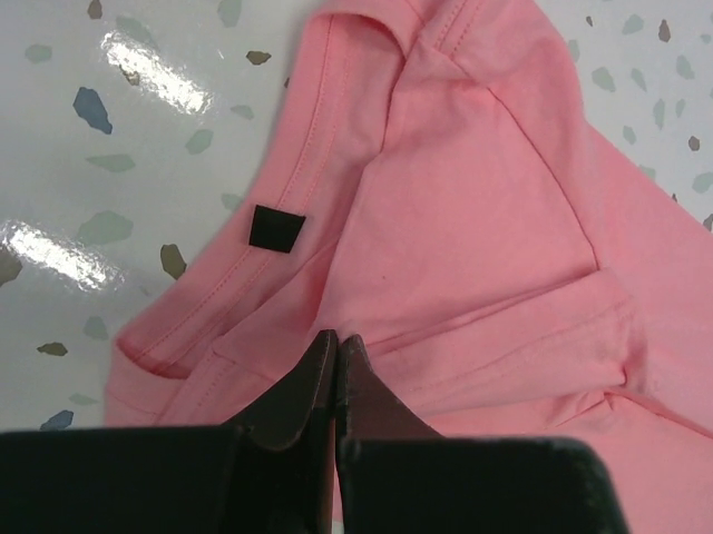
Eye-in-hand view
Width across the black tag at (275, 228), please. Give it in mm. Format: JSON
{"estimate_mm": 18}
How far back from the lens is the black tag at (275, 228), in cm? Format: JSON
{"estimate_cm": 17}
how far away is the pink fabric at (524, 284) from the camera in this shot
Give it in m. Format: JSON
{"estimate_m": 0.21}
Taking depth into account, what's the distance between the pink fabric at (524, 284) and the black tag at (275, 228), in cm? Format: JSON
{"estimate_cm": 12}
